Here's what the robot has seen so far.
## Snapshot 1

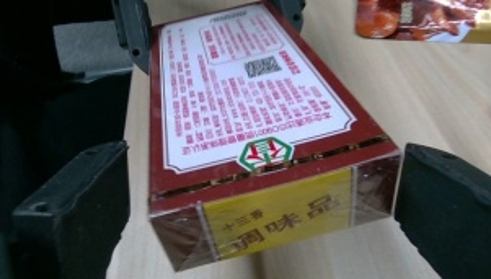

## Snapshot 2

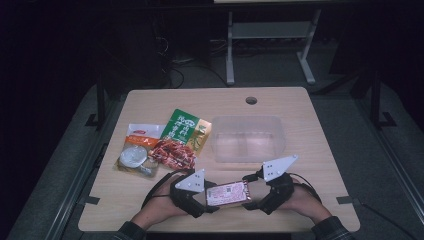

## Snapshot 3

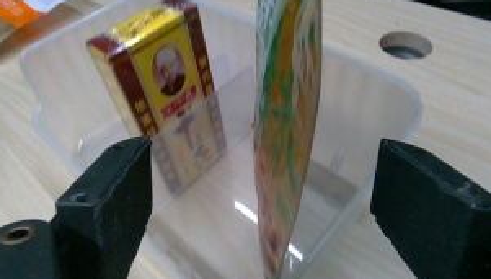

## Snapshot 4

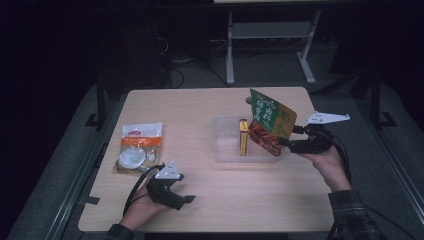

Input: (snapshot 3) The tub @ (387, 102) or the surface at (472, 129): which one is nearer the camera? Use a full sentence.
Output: Between the surface at (472, 129) and the tub @ (387, 102), the nearer to the camera turns out to be the tub @ (387, 102).
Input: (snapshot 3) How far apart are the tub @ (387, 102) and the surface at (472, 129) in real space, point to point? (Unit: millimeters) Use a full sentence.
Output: The real-world distance between the tub @ (387, 102) and the surface at (472, 129) is approximately 130 millimetres.
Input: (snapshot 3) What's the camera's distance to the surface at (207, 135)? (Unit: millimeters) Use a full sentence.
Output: The scene depth at the surface at (207, 135) is 251 millimetres.
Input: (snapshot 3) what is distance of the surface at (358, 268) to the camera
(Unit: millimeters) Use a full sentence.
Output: The depth of the surface at (358, 268) is 221 millimetres.
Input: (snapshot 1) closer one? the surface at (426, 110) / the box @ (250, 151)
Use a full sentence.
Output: In the comparison between the surface at (426, 110) and the box @ (250, 151), the closer to the camera is the box @ (250, 151).
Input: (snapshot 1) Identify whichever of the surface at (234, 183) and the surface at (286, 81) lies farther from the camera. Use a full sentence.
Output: Comparing how far the surface at (234, 183) and the surface at (286, 81) are from the camera, the farther is the surface at (286, 81).
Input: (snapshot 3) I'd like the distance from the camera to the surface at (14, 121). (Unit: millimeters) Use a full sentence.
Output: The range from the camera to the surface at (14, 121) is 326 millimetres.
